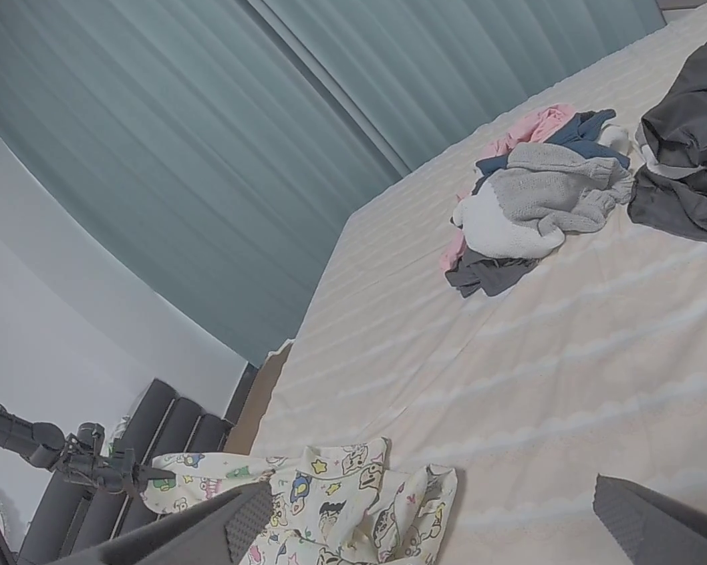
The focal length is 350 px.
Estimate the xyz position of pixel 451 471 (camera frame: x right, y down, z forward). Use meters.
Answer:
(0.092, 0.188, 0.302)

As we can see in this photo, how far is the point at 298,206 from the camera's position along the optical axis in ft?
5.650

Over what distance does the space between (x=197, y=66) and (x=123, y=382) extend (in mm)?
1609

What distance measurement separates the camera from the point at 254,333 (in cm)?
224.7

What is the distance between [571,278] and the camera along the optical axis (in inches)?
14.79

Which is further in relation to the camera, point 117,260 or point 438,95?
point 117,260

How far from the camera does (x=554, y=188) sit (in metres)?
0.422

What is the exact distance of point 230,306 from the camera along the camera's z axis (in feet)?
6.985

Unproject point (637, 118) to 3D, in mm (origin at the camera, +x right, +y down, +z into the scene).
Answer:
(523, -333, 490)

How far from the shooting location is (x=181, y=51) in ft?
4.331

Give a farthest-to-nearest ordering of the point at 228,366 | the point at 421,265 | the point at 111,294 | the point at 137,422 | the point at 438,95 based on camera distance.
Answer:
the point at 228,366, the point at 111,294, the point at 137,422, the point at 438,95, the point at 421,265

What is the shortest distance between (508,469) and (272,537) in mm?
334

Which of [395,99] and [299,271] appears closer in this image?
[395,99]

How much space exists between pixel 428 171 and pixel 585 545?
1150 millimetres

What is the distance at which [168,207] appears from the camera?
1.783m

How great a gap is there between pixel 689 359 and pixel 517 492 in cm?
19.7

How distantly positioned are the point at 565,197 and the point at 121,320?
2204mm

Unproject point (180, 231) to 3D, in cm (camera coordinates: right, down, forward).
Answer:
(-95.4, -28.5, 185.6)

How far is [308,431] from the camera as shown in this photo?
0.585m

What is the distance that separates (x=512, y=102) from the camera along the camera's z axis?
4.097ft

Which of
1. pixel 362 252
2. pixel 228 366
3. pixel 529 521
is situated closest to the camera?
pixel 529 521

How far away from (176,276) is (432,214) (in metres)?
1.711

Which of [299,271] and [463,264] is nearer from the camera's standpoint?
[463,264]
